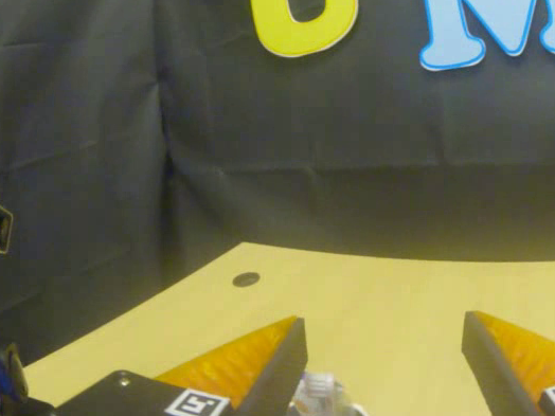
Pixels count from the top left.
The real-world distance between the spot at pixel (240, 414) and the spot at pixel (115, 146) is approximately 102.6 centimeters.
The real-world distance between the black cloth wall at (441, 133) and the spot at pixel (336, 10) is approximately 35.8 centimeters.
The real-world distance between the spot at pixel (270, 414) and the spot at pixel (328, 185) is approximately 66.0 centimeters.
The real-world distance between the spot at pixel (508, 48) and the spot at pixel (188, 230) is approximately 103.7 centimeters.
